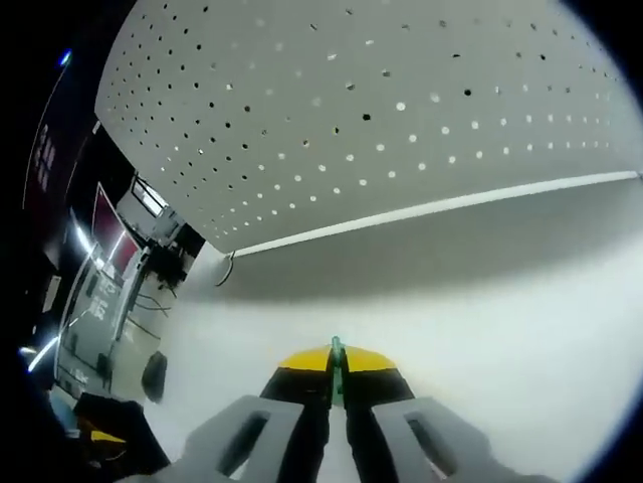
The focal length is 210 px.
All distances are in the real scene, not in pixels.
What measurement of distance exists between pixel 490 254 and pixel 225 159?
0.797 ft

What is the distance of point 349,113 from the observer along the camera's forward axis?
0.127m

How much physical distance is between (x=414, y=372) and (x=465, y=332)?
41mm

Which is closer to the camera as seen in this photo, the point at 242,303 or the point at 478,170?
the point at 478,170

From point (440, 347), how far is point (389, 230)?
116 mm

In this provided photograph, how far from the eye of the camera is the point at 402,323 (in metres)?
0.137

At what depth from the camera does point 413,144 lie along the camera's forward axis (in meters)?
0.136

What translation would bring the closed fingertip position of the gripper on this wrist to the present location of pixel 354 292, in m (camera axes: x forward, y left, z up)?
(0.046, -0.005, 0.018)

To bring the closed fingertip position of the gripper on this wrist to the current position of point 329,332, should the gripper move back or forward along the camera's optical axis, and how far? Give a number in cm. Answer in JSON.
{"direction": "forward", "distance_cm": 3.3}

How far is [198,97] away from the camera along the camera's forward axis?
0.385 ft

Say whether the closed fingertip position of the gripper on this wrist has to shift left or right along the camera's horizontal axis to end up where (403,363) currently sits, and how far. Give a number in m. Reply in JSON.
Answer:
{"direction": "right", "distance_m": 0.033}

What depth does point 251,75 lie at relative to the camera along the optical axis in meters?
0.107

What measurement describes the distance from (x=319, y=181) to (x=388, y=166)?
0.199 ft

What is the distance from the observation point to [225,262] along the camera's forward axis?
0.330 metres

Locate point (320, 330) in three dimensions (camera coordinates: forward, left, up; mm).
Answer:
(165, 11, -68)

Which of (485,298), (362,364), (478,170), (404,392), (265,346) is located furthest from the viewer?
(265,346)

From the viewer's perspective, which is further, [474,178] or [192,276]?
[192,276]

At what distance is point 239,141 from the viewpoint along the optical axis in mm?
155

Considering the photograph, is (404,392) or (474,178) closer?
(404,392)

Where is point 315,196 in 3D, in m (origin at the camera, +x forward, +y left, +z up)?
(0.196, 0.018, 0.048)

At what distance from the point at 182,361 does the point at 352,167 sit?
352mm

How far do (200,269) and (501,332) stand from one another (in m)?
0.482

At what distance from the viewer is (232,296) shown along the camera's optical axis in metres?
0.259

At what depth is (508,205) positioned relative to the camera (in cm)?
14.0

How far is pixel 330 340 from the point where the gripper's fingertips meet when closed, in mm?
36

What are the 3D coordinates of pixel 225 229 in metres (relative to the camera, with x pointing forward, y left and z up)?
(0.266, 0.151, 0.025)

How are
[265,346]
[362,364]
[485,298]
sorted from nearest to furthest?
[362,364], [485,298], [265,346]
